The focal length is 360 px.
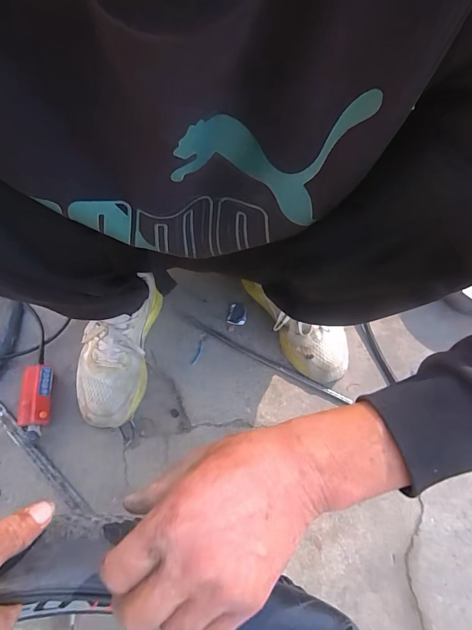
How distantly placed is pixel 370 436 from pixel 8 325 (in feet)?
1.999

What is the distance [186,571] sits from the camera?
0.623ft

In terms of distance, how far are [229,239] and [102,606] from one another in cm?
29.8

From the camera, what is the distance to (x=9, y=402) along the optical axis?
0.578 m

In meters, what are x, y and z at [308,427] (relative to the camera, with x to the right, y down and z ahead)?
(0.045, 0.070, 0.227)

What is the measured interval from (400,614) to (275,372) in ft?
1.187

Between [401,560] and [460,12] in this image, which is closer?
[460,12]

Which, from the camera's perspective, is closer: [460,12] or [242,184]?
[460,12]

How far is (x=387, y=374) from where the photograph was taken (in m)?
0.614

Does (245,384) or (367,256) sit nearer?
(367,256)

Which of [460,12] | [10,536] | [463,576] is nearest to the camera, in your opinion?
[460,12]

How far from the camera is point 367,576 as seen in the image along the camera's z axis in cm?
50.0

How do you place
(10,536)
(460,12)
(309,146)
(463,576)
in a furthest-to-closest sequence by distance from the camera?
1. (463,576)
2. (10,536)
3. (309,146)
4. (460,12)

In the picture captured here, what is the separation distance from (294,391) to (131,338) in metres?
0.278

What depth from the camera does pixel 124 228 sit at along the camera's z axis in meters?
0.282

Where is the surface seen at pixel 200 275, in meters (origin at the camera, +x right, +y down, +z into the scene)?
(-0.068, -0.074, 0.688)

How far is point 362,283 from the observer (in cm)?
30.7

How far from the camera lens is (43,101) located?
0.207 metres

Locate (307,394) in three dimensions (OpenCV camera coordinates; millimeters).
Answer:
(120, 135, 614)

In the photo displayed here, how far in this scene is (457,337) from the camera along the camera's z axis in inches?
24.66

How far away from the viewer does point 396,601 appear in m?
0.488

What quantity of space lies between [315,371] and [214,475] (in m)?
0.405

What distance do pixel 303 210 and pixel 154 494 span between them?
0.218 meters
